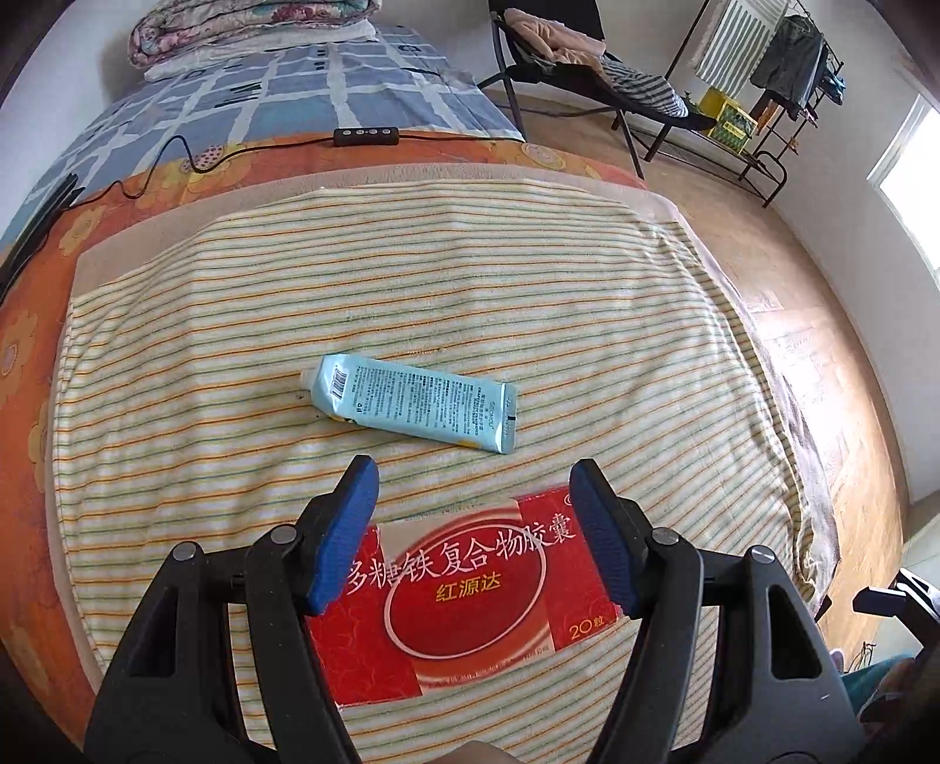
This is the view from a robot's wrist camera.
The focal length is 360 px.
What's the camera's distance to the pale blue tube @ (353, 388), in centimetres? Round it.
16cm
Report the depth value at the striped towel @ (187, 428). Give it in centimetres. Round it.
14cm
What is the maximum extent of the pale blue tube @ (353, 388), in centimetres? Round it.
11cm
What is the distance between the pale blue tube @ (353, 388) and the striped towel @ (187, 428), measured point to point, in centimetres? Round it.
9cm
